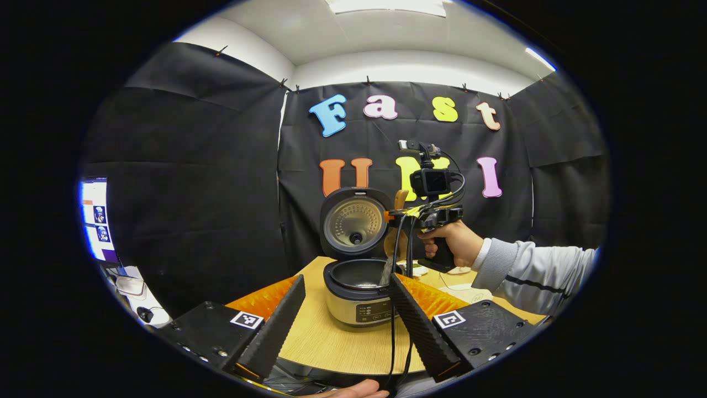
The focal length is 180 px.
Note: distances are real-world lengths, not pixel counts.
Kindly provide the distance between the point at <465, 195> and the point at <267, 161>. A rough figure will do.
117 cm
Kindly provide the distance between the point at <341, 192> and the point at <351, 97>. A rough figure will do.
92 cm
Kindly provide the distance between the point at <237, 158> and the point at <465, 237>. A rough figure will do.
97 cm
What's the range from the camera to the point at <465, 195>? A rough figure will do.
86 cm
